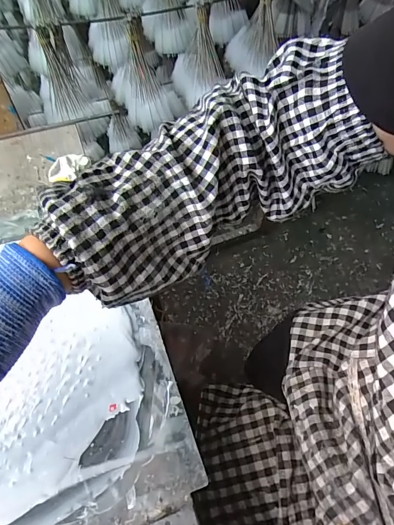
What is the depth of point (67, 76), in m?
0.634
